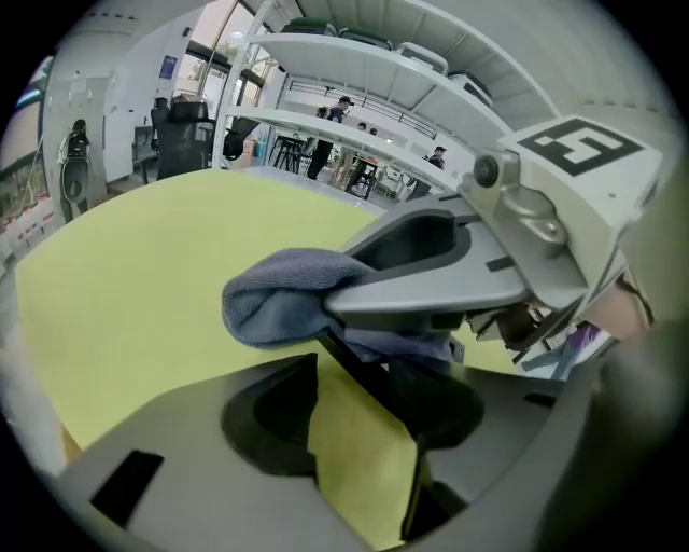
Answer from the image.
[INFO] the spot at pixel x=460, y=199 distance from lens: 0.106m
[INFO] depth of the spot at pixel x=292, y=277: 0.094m
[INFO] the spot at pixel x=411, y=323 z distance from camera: 0.091m
